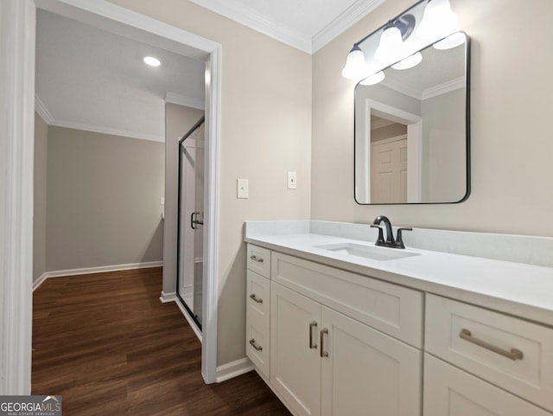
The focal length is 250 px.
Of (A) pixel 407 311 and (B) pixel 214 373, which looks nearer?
(A) pixel 407 311

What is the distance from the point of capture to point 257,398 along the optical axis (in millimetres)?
1376

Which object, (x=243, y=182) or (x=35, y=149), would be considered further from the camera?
(x=35, y=149)

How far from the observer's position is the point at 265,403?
1.34 metres

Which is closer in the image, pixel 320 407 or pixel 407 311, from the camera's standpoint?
pixel 407 311

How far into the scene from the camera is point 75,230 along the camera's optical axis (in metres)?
3.83

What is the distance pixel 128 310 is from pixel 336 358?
240 centimetres

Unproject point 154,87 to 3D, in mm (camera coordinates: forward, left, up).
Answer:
(2598, 1285, 1262)

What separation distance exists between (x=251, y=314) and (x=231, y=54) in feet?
5.40

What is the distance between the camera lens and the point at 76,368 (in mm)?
1627

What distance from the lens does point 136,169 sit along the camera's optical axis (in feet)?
14.0

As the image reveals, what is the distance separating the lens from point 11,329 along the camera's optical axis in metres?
1.03

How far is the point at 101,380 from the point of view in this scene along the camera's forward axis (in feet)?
4.98

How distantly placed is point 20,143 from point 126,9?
833 mm

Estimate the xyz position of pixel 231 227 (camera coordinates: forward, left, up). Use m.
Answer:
(1.58, 0.29, -0.12)

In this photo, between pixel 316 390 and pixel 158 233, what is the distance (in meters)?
4.13

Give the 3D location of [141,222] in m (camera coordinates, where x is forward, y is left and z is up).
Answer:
(4.32, 2.37, -0.26)

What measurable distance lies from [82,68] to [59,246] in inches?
110

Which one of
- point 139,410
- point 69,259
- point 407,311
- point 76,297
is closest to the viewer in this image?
point 407,311

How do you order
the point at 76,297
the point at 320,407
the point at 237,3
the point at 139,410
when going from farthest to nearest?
the point at 76,297 > the point at 237,3 > the point at 139,410 > the point at 320,407

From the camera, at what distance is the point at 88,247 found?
3.91 meters

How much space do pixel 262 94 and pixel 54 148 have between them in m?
3.74

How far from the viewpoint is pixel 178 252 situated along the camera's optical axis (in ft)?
9.41
